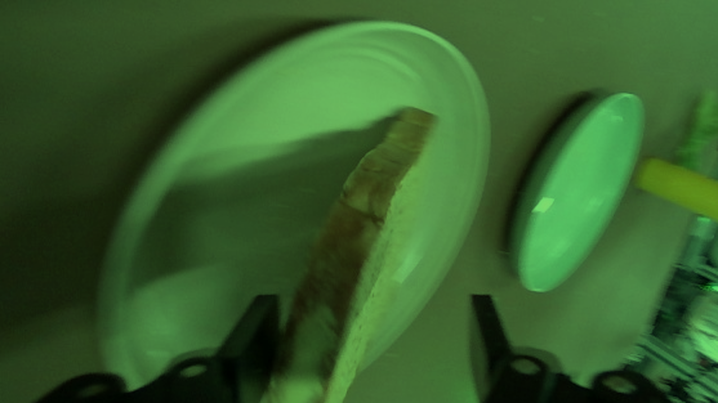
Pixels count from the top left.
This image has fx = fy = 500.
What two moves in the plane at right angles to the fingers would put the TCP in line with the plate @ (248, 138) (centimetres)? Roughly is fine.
left 5; up 6
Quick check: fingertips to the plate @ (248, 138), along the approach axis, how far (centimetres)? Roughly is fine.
4
